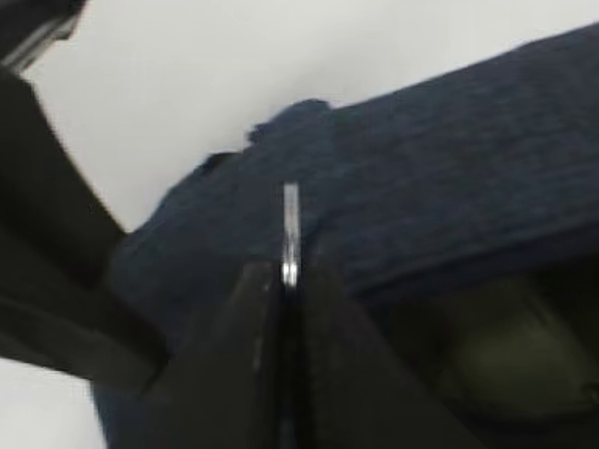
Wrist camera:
Pixel x=17, y=281 sits deeper in the scene than pixel x=223, y=410, by 9.5 cm.
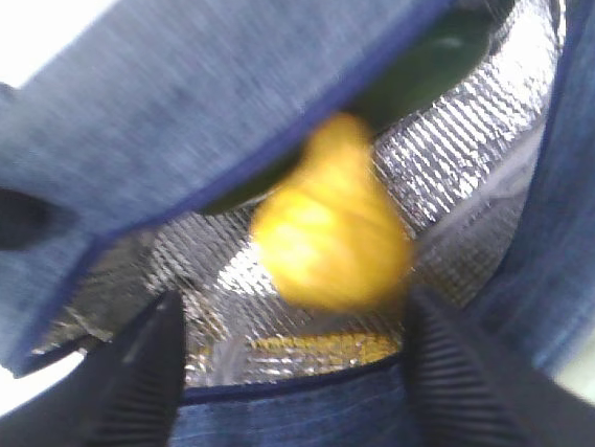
Pixel x=18, y=389 sits deeper in the scene than pixel x=488, y=370, by 24.0 cm.
